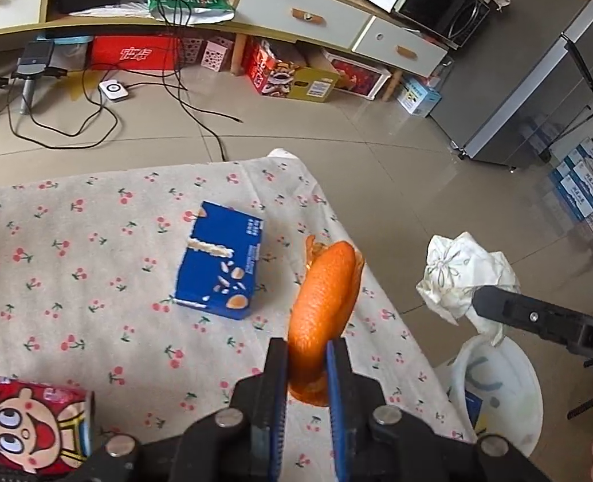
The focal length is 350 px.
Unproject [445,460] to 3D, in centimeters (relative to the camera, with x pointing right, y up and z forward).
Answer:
(3.4, -5.0, 6.4)

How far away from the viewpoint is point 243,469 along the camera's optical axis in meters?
0.07

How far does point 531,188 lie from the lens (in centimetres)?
193.8

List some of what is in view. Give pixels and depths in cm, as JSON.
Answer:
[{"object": "cherry-print tablecloth", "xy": [63, 290], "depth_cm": 22.3}, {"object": "blue box", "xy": [221, 262], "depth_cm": 27.1}, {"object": "grey fridge", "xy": [568, 32], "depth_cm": 95.3}, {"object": "long cabinet", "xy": [264, 4], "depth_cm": 88.2}, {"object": "orange peel", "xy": [324, 296], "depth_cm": 12.3}, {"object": "white bin", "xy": [516, 388], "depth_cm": 42.5}]

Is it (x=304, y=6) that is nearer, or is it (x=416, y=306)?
(x=416, y=306)

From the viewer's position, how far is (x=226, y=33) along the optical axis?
3.293ft

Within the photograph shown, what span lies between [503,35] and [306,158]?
1164 mm

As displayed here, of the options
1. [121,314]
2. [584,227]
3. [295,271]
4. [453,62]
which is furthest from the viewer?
[584,227]

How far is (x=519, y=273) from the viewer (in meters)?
1.20

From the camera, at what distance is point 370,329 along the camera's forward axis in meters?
0.33

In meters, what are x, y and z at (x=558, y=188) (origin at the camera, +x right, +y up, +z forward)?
(2.257, 0.494, 2.417)

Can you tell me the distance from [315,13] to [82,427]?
1.19 m

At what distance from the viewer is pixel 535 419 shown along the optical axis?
0.37 m

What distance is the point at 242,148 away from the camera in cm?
90.9

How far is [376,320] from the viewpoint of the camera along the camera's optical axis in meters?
0.34

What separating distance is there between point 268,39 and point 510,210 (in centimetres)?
134.0

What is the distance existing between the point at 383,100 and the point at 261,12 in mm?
803

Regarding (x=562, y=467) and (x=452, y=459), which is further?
(x=562, y=467)
